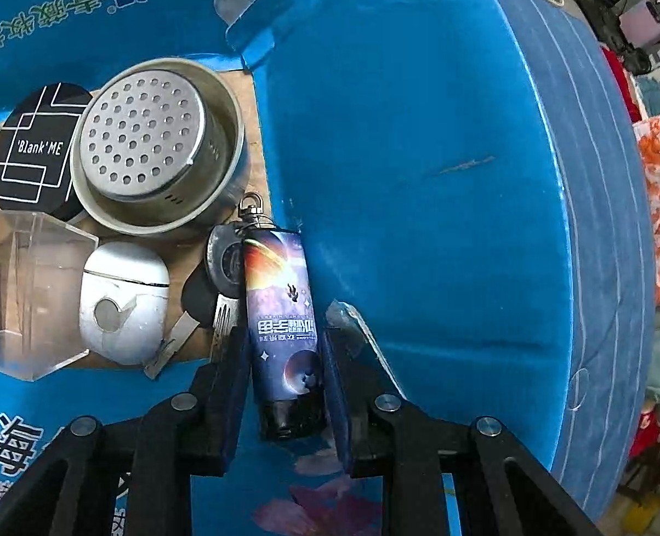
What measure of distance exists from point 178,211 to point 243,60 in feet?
0.320

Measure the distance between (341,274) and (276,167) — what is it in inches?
2.39

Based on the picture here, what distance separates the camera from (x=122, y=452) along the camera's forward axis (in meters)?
0.059

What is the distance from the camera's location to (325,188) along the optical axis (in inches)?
5.06

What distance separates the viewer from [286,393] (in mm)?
109

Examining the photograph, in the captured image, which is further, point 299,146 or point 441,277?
point 299,146

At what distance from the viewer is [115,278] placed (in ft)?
0.394

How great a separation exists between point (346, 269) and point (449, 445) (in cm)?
7.3

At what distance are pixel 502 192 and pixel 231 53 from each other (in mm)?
147

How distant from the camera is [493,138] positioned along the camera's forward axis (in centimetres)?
7.2

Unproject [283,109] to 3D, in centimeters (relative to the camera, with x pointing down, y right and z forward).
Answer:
(-7.2, -2.0, 14.1)

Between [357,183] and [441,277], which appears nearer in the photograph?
[441,277]

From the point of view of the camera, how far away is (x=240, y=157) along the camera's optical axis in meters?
0.104

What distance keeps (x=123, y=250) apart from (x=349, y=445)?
0.116 meters

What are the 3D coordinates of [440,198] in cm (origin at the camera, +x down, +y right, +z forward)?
(-1.9, 3.1, 8.9)

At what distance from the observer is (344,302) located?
12.6 centimetres

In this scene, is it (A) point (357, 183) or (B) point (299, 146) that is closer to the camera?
(A) point (357, 183)

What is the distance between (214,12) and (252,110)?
0.180ft

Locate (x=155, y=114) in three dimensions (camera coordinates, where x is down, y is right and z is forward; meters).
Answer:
(-0.048, -0.054, 0.087)

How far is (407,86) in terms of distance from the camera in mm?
89

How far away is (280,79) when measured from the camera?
0.454 feet
